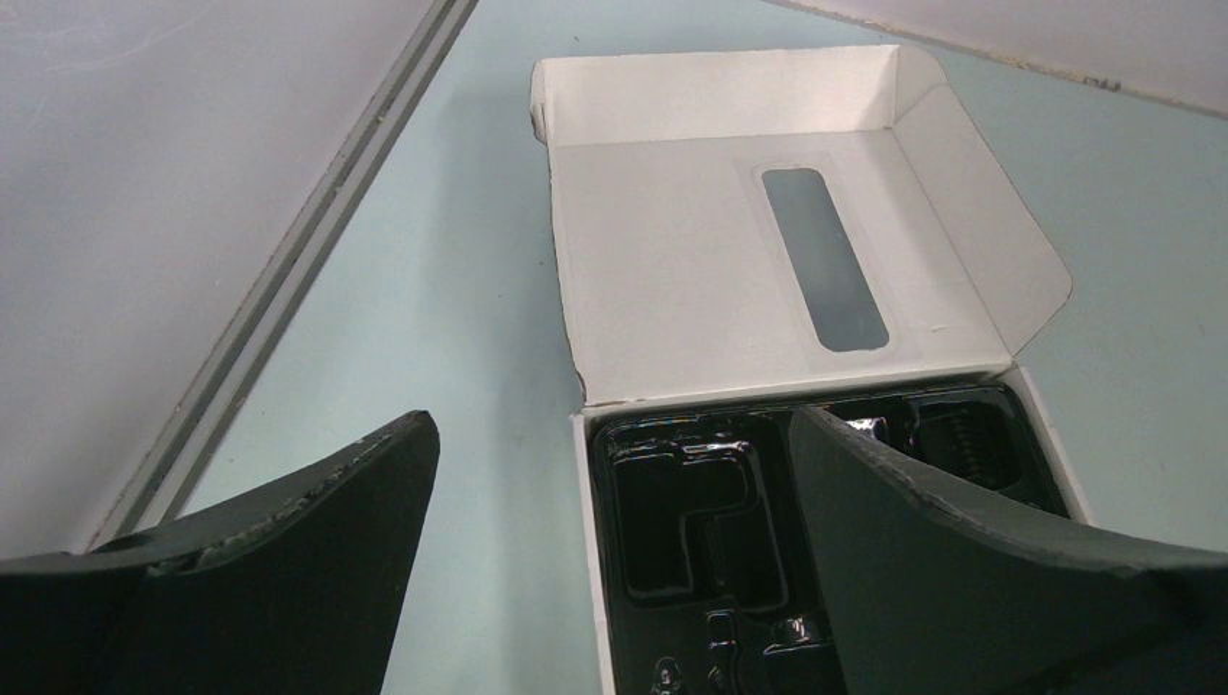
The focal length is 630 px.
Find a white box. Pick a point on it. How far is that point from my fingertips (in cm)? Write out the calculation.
Where the fingertips would meet: pixel (611, 428), depth: about 14.9 cm
White box: pixel (662, 129), depth: about 45.6 cm
Forward = object depth - fingertip depth = 45.6 - 14.9 = 30.7 cm
Right of the fingertips: about 3.4 cm
Down from the fingertips: about -17.9 cm
Total distance = sqrt(forward^2 + right^2 + down^2) = sqrt(30.7^2 + 3.4^2 + (-17.9)^2) = 35.7 cm
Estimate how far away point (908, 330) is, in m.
0.373
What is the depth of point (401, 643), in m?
0.338
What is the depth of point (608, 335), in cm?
35.5
